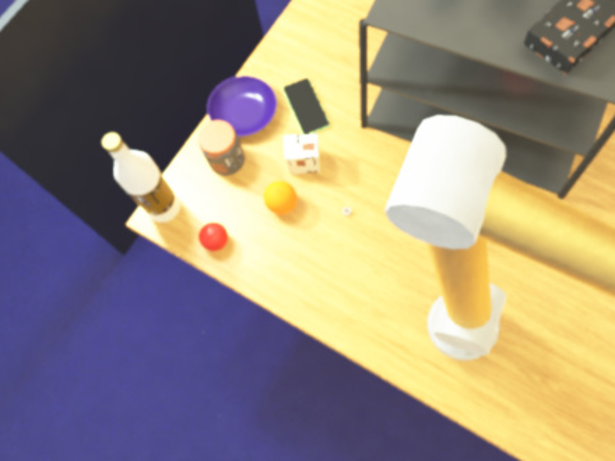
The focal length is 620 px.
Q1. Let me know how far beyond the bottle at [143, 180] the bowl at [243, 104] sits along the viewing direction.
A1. 25.8 centimeters

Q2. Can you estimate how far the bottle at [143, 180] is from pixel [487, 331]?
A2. 69.0 centimeters

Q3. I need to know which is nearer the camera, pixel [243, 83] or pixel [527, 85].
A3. pixel [527, 85]

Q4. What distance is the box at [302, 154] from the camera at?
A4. 130.4 centimeters

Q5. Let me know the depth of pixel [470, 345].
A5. 109.9 centimeters

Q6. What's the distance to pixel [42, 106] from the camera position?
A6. 142.4 centimeters

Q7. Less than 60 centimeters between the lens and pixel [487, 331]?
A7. no

